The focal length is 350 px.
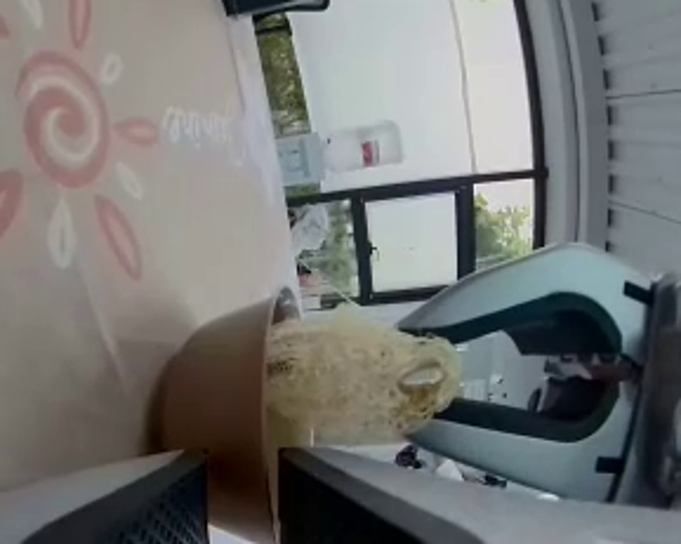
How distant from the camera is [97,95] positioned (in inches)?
3.92

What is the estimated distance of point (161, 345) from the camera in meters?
0.13

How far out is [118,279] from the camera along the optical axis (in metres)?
0.11

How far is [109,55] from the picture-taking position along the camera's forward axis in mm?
107

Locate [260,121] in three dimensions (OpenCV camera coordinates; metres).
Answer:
(-0.094, -0.192, 0.422)

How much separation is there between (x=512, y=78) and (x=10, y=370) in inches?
134.06

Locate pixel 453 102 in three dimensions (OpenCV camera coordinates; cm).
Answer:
(93.1, -131.6, 272.5)

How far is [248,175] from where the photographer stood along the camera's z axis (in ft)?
1.07

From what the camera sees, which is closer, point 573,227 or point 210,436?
point 210,436

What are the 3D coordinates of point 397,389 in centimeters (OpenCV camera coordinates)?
(1.9, 3.8, 11.5)

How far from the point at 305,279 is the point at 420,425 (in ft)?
9.61

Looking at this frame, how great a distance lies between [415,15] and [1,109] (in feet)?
10.52

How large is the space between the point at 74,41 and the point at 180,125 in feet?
0.29

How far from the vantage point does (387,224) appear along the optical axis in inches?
117.16

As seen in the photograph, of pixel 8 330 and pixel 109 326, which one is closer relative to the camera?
pixel 8 330

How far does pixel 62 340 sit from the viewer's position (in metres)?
0.08

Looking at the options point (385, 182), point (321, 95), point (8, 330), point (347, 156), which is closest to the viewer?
point (8, 330)

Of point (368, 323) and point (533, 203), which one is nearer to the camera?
point (368, 323)

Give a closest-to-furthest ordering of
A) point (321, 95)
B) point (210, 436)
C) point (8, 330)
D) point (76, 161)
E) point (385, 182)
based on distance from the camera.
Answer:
point (8, 330) → point (76, 161) → point (210, 436) → point (321, 95) → point (385, 182)

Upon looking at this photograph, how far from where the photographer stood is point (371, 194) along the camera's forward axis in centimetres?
288.3

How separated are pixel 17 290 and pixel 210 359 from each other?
0.07 m

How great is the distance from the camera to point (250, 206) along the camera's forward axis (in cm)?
32.1

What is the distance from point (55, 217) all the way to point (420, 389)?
12.4 centimetres
